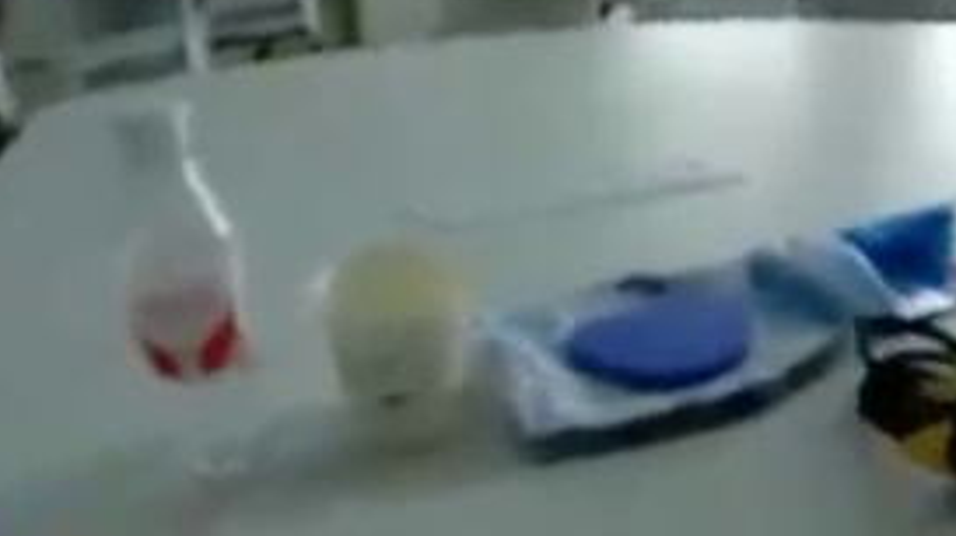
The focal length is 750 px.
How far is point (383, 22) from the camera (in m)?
2.960
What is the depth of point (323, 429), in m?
0.353
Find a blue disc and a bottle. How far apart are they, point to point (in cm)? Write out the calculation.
Blue disc: at (677, 338), depth ≈ 40.4 cm
Bottle: at (187, 334), depth ≈ 27.7 cm
Gap in the image plane ≈ 21.8 cm
Depth gap = 40.4 - 27.7 = 12.7 cm
Total distance = sqrt(gap in the image plane^2 + depth gap^2) = sqrt(21.8^2 + 12.7^2) = 25.2 cm
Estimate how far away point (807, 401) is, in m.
0.375
